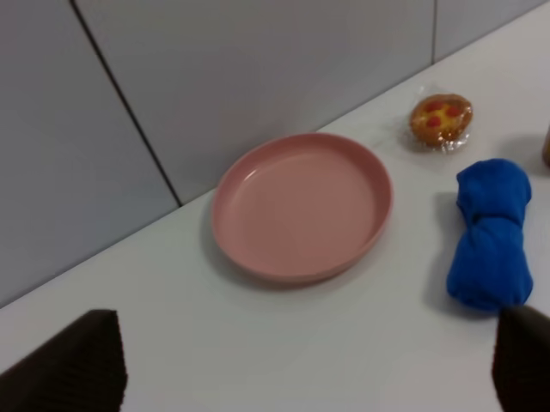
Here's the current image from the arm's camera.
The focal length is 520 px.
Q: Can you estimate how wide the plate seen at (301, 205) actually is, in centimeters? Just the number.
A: 19.5
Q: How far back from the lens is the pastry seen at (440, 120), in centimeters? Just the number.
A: 59.8
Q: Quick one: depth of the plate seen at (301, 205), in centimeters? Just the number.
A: 57.4
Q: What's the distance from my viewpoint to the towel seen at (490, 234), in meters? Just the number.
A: 0.454
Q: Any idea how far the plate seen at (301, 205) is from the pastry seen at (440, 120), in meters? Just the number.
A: 0.188
